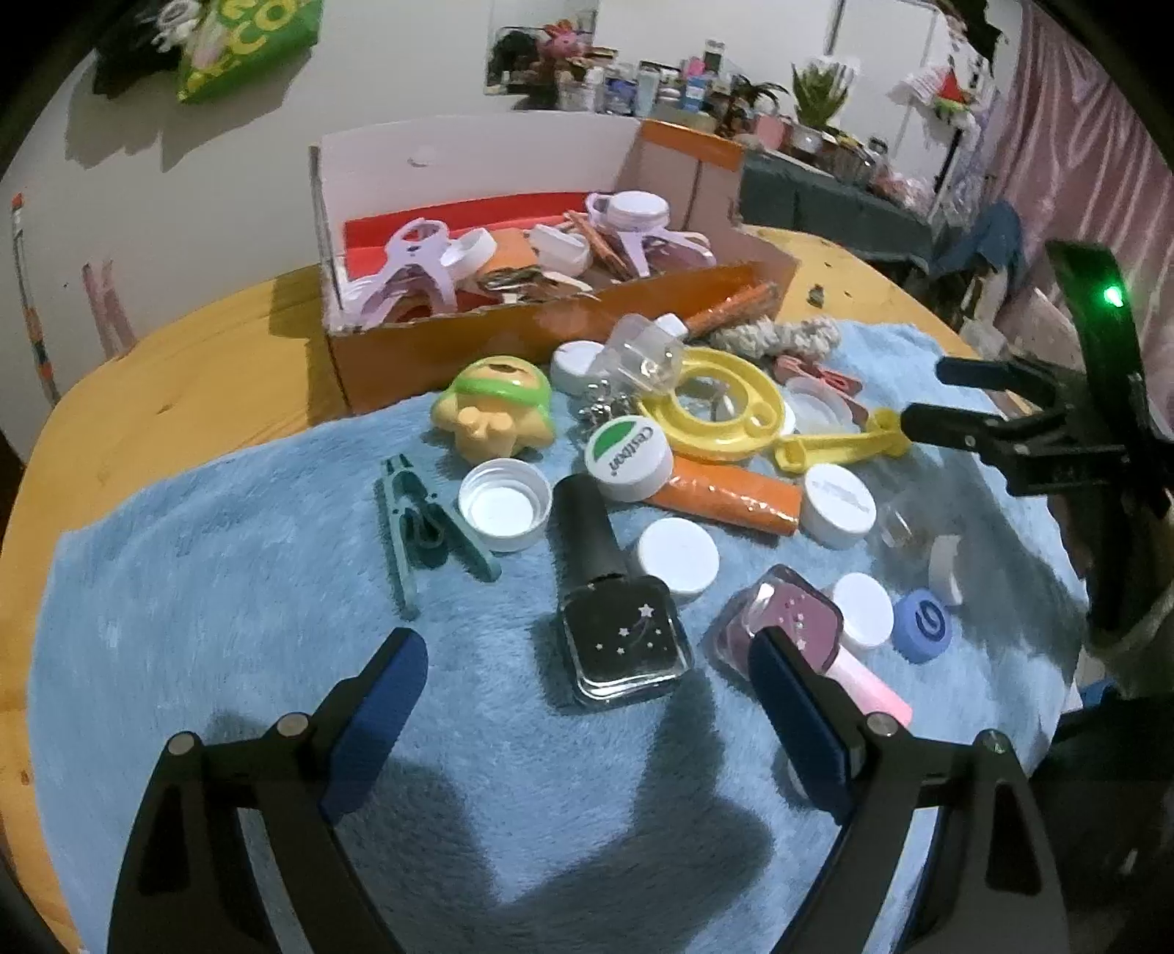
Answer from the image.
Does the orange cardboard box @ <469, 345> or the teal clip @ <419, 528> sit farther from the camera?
the orange cardboard box
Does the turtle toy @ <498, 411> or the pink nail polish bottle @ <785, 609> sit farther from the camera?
the turtle toy
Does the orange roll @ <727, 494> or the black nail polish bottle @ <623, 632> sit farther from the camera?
the orange roll
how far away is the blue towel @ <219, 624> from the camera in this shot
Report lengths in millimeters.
118 mm
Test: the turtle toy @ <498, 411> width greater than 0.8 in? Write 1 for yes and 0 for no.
1
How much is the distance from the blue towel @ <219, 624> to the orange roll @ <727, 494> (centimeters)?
19.5 cm
